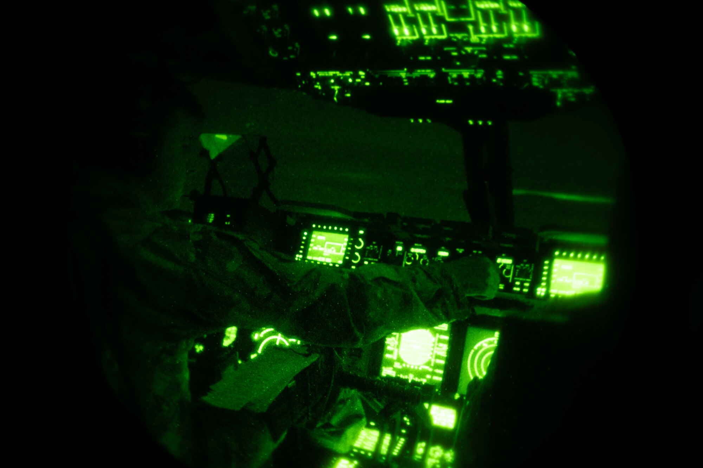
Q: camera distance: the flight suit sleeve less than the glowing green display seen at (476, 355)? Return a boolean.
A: True
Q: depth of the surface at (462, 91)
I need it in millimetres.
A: 1013 millimeters.
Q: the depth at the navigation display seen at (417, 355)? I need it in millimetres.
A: 1232 millimeters.
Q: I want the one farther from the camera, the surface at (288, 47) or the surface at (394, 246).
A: The surface at (394, 246).
